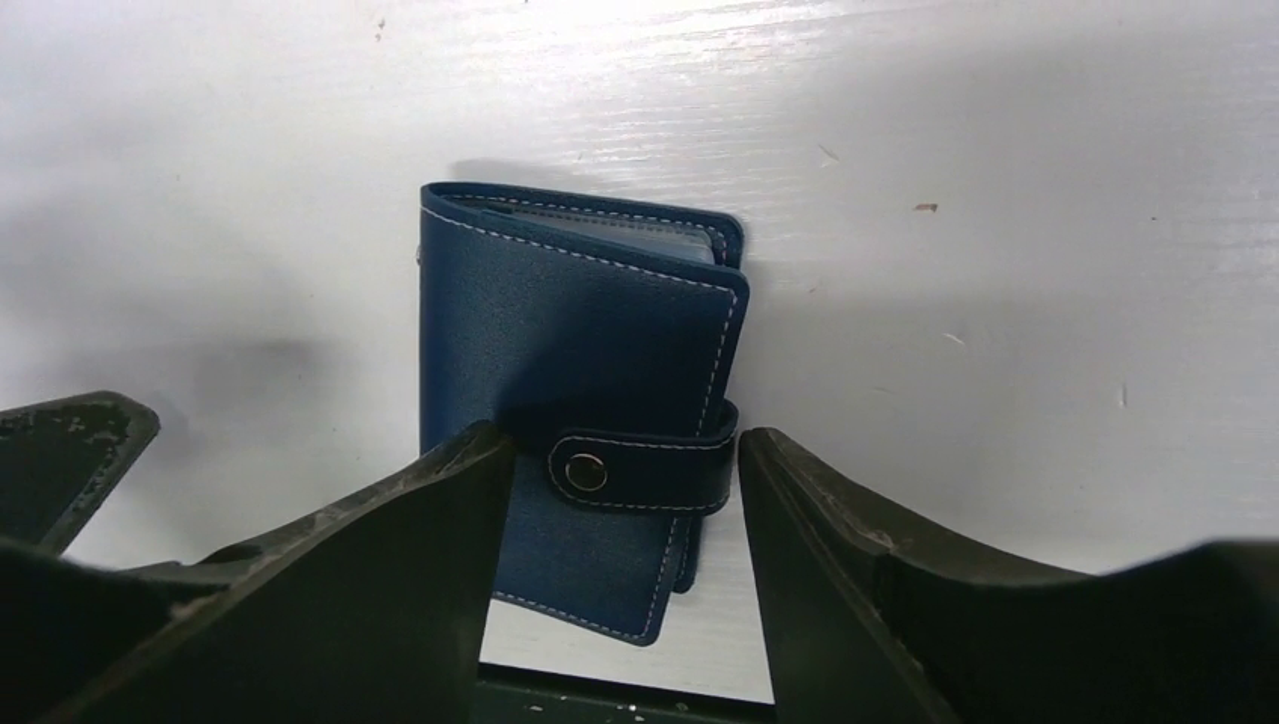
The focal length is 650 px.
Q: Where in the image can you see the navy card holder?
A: 572,317
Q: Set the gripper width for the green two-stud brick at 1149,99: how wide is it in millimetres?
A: I can't find the green two-stud brick in this picture.
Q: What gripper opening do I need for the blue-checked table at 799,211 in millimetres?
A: The camera can't see the blue-checked table from here.
